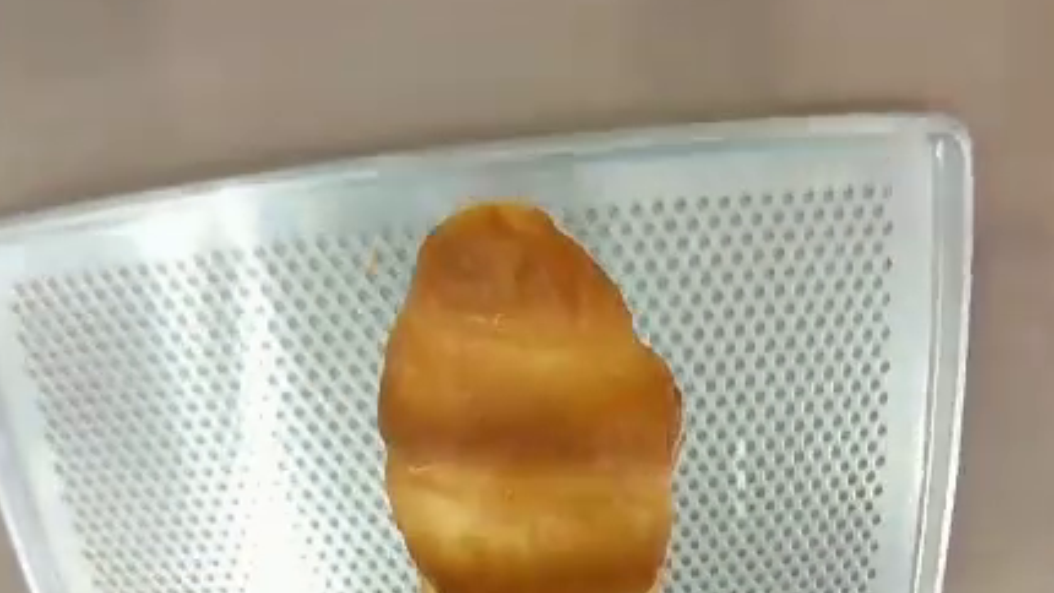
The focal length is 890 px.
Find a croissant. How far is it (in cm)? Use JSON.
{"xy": [525, 415], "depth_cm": 11.3}
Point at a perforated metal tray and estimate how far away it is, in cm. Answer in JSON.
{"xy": [167, 351], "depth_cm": 32.4}
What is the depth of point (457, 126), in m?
0.30
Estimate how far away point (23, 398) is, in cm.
32.8
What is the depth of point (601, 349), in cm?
11.6
